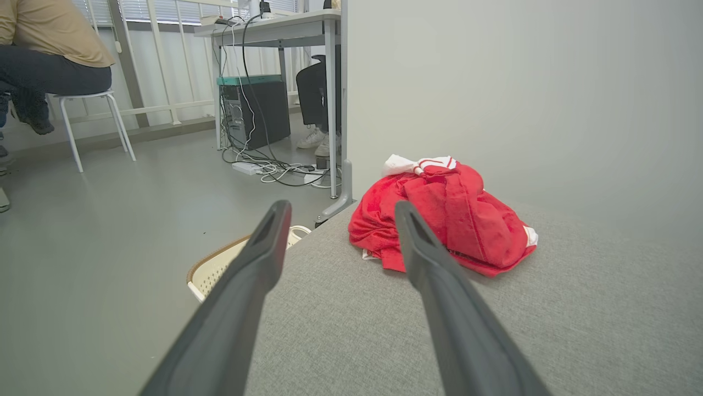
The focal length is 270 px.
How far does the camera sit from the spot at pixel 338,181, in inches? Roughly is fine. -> 52 inches
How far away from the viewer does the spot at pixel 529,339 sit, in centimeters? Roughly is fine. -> 23 centimeters
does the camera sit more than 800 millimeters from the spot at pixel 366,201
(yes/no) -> no
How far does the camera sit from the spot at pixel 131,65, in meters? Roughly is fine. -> 2.31 meters
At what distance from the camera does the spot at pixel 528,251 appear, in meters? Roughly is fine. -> 0.31 meters
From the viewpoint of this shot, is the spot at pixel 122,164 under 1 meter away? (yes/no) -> no
